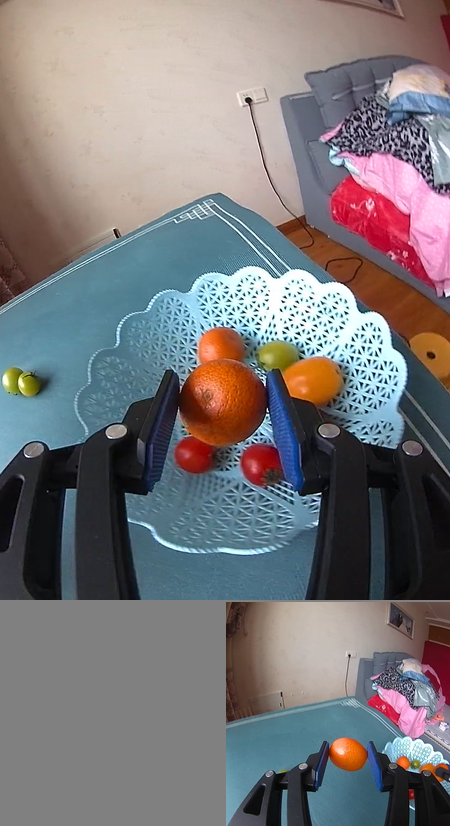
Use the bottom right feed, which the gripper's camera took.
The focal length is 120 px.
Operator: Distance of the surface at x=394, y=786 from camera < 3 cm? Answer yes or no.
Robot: No.
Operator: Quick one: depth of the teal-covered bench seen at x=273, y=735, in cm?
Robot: From the viewpoint of this photo, the teal-covered bench seen at x=273, y=735 is 31.8 cm away.
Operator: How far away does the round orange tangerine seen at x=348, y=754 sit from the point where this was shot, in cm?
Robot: From where the picture was taken, the round orange tangerine seen at x=348, y=754 is about 10.9 cm away.
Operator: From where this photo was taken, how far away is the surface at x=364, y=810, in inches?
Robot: The surface at x=364, y=810 is at a depth of 6.4 in.
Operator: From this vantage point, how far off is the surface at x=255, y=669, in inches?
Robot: The distance between the lens and the surface at x=255, y=669 is 38.2 in.
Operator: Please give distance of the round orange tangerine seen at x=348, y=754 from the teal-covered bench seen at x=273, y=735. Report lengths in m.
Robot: The 3D distance between the round orange tangerine seen at x=348, y=754 and the teal-covered bench seen at x=273, y=735 comes to 0.299 m.
